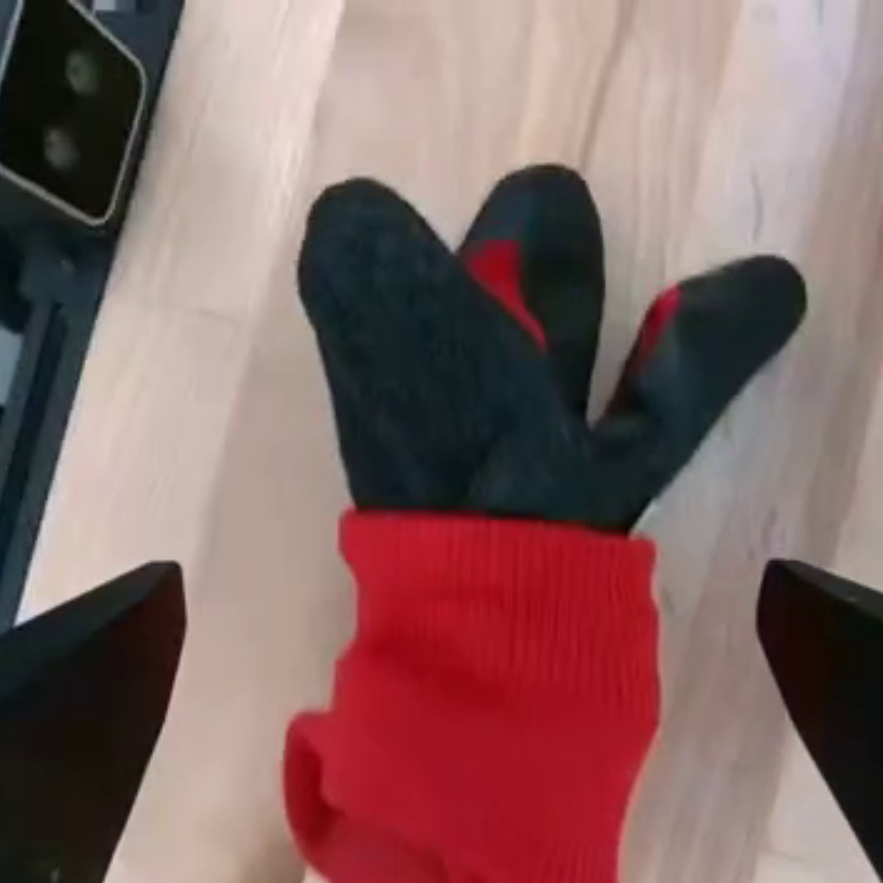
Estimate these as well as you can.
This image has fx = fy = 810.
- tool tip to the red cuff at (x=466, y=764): 3.7 cm.
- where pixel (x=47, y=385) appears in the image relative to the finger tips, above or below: Above.
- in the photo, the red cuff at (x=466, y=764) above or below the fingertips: Below.
